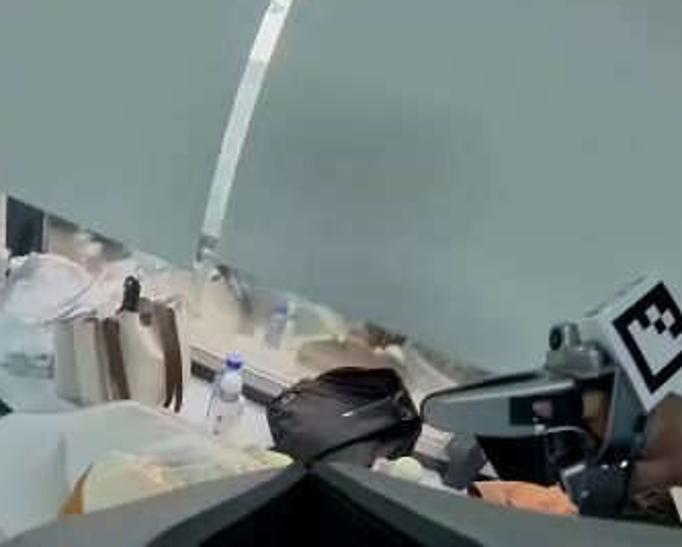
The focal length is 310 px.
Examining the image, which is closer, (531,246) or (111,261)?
(531,246)

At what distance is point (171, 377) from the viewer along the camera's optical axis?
2.194ft

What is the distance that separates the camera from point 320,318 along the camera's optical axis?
1.212 metres

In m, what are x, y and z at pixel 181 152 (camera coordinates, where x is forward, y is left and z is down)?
(0.612, 0.341, -0.272)

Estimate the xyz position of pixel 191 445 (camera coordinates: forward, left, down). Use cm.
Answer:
(45.8, 26.3, 30.2)

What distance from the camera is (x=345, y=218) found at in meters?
0.615

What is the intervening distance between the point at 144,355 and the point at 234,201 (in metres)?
0.405

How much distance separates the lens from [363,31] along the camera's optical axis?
543 mm

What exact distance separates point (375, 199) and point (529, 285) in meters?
0.362

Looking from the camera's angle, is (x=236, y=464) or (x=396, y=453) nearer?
(x=236, y=464)

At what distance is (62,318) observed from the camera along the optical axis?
48.9 centimetres

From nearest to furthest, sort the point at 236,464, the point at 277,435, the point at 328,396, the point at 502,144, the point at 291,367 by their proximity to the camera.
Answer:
the point at 236,464, the point at 502,144, the point at 277,435, the point at 328,396, the point at 291,367

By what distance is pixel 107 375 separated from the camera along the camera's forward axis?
0.530m

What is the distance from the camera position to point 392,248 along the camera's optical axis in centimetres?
61.7

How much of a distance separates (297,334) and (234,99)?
0.835m

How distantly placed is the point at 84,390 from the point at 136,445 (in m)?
0.226

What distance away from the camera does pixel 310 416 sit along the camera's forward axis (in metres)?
0.678

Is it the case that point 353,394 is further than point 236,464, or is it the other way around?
point 353,394

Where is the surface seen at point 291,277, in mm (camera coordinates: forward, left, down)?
(648, 104, 8)

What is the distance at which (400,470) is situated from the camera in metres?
0.577

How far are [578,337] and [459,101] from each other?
0.512 meters

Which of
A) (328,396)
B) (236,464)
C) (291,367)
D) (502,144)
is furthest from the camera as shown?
(291,367)

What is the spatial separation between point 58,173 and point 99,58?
32.6 cm
